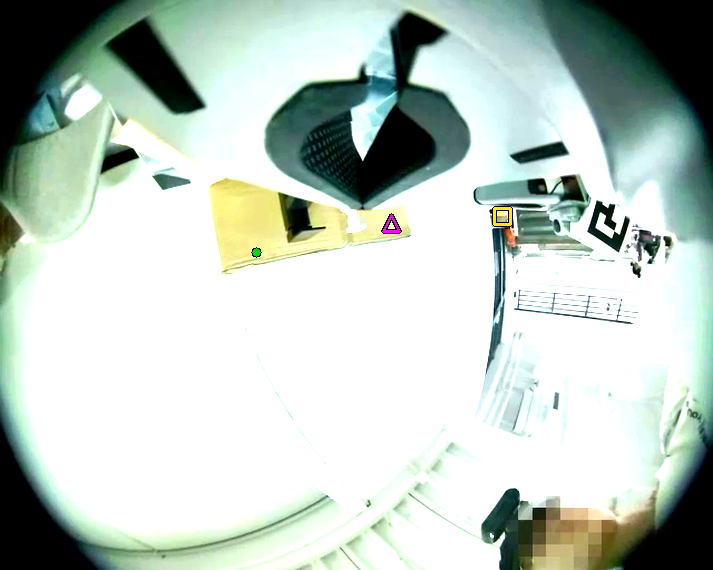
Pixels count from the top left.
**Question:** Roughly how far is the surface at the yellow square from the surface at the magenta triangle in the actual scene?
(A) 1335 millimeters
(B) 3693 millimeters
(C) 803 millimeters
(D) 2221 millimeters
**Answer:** (D)

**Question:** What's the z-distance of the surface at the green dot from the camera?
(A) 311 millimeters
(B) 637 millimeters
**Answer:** (A)

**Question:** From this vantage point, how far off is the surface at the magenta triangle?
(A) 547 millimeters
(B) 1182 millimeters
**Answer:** (A)

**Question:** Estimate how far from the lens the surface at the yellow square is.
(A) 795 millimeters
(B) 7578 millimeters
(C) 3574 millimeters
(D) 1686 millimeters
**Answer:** (D)

